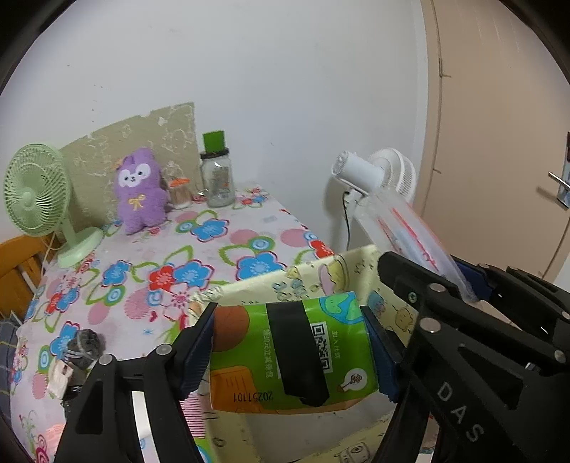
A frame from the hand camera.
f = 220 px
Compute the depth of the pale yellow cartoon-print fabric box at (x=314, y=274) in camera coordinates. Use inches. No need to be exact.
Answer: Roughly 8 inches from the viewpoint.
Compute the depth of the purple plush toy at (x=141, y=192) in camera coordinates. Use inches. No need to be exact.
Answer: Roughly 17 inches from the viewpoint.
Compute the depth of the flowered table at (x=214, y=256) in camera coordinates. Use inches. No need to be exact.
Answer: Roughly 14 inches from the viewpoint.
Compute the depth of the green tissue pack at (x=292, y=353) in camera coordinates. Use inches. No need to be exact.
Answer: Roughly 3 inches from the viewpoint.
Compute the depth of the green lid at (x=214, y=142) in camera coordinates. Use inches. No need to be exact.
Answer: Roughly 17 inches from the viewpoint.
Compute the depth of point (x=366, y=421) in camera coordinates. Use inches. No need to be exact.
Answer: Roughly 6 inches from the viewpoint.
